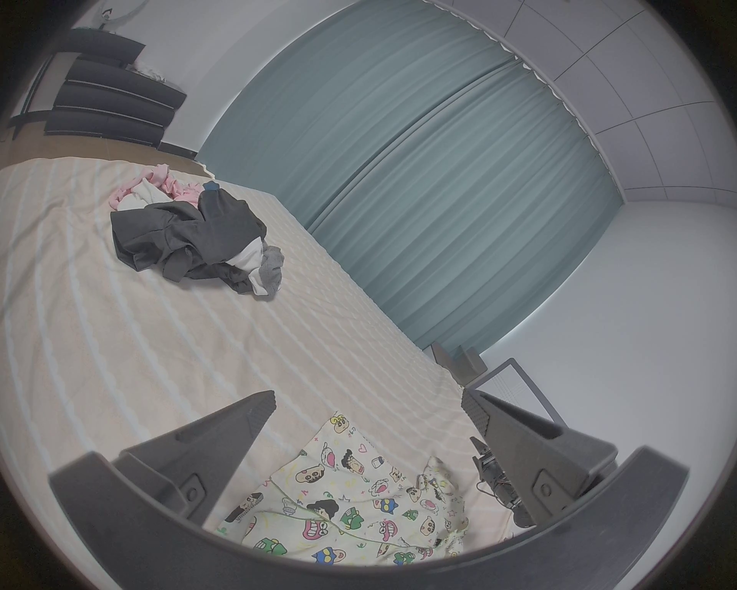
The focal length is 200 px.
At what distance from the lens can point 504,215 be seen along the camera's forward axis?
122.7cm

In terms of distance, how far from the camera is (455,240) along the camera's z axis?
1338mm

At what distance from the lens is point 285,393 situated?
1.172ft

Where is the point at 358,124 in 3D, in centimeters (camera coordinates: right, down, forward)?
(-5.6, -126.5, 119.6)

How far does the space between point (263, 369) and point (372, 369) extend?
402 mm

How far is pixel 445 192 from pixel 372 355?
1.206m

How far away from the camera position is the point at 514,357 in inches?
48.42

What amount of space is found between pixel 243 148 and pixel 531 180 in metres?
2.414

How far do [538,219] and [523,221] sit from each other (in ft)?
0.506

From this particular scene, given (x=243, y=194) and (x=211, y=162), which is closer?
(x=243, y=194)

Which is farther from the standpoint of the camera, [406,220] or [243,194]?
[406,220]

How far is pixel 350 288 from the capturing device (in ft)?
3.525

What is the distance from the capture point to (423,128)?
1140mm

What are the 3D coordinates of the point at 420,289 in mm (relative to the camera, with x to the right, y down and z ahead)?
(407, -40, 1473)

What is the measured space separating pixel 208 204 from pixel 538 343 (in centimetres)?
183.4

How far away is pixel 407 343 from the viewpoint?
1163 mm

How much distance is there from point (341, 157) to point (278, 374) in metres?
1.488

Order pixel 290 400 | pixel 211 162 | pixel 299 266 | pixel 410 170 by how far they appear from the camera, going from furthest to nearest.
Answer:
1. pixel 211 162
2. pixel 410 170
3. pixel 299 266
4. pixel 290 400

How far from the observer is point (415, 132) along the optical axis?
3.804ft

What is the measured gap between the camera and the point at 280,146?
1.316 m

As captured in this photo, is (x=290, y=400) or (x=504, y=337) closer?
(x=290, y=400)

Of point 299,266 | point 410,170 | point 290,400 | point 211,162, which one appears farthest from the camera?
point 211,162

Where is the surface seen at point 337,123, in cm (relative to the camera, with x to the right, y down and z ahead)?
(-21.5, -130.3, 121.2)
